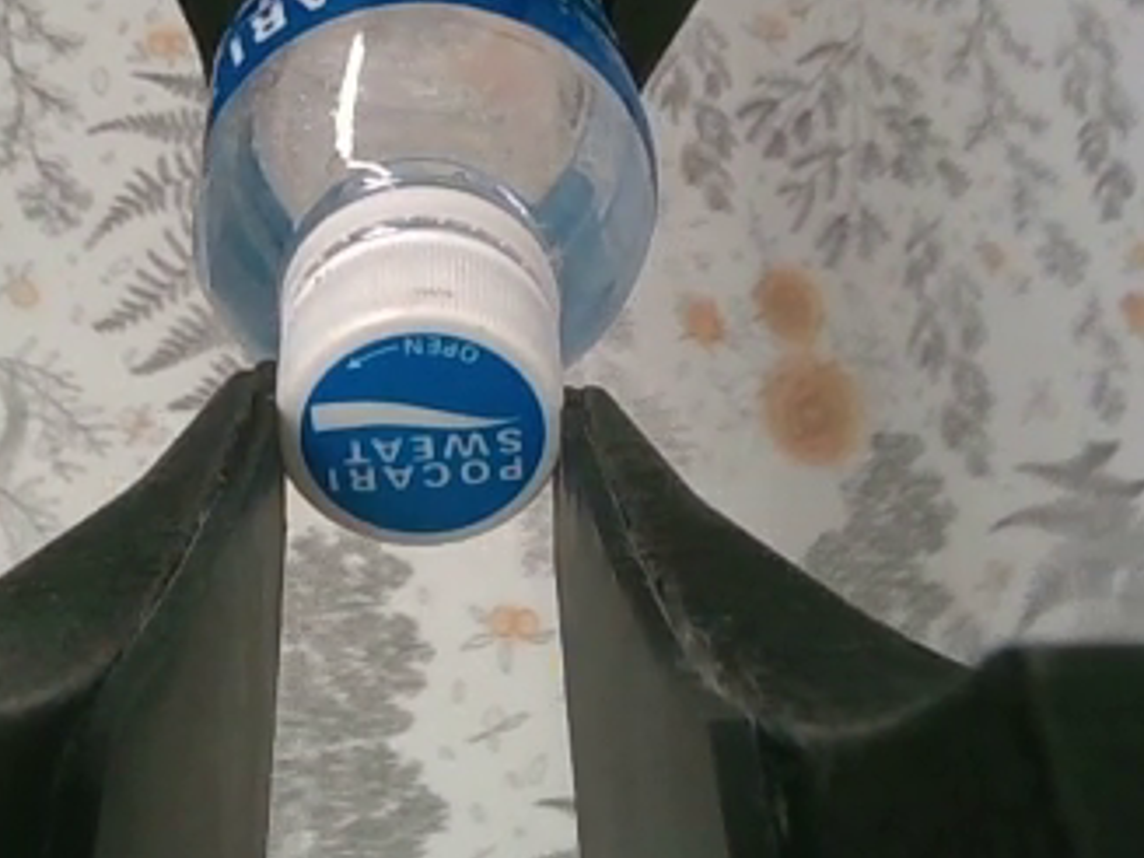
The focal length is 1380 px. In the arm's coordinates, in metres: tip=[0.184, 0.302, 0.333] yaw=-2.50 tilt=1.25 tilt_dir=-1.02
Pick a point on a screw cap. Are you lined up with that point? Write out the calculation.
Screw cap: pixel (418, 393)
Going straight down, the gripper lands at: (428, 413)
Offset right in the picture ≈ -0.005 m
Offset up in the picture ≈ -0.002 m
Picture right, in the arm's axes = (cos(yaw), sin(yaw)) = (cos(-2.50), sin(-2.50)) = (-0.801, -0.598)
Picture up, in the arm's axes = (-sin(yaw), cos(yaw)) = (0.598, -0.801)
Move = offset right × picture right + offset up × picture up = -0.005 × (-0.801, -0.598) + (-0.002) × (0.598, -0.801) = (0.003, 0.005) m
New position = tip + move = (0.184, 0.302) + (0.003, 0.005) = (0.187, 0.307) m
Length of the move = √(0.003² + 0.005²) = 0.006 m
Lined up (within 0.02 m)? 0.006 < 0.02, so yes
